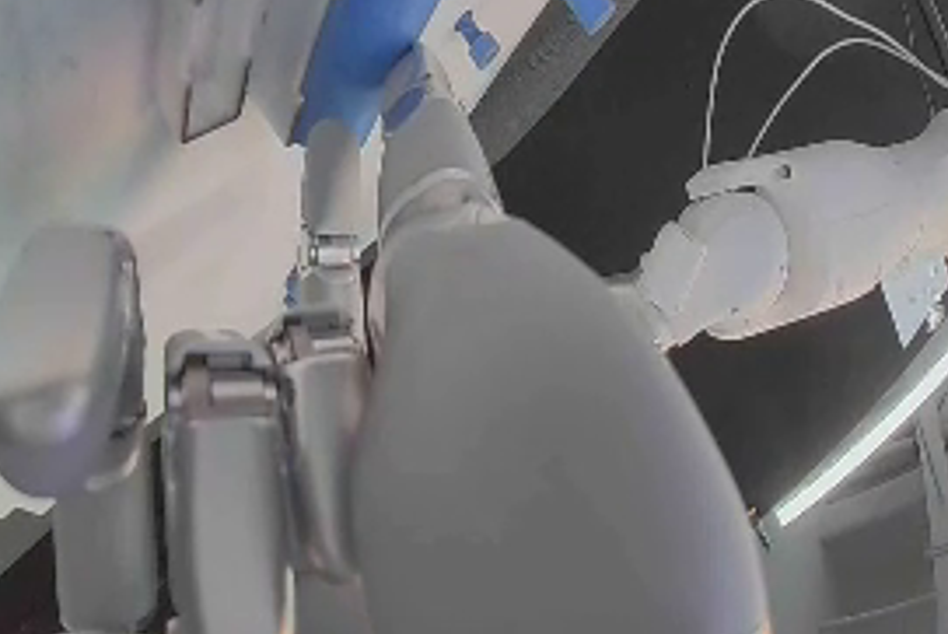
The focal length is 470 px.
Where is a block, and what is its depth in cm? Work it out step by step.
Location: (369, 26)
Edge pixels: (326, 11), (412, 50)
Apparent span = √((412 - 326)² + (50 - 11)²) = 94 px
Physical span ≈ 2.3 cm
Distance = focal length · physical span / apparent span = 470 · 2.3 / 94 = 11.5 cm
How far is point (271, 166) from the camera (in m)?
0.184
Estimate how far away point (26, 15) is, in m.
0.063
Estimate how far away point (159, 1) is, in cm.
8.6
